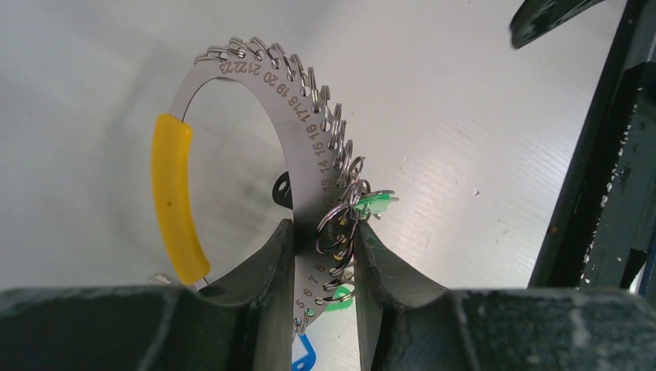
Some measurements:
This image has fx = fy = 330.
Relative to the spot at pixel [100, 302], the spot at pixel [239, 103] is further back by 18.3 cm.
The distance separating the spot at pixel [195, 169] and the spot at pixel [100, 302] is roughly 18.4 cm.
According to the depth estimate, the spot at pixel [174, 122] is 14.8 cm from the camera.
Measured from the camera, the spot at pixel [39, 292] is 3.4 cm away.
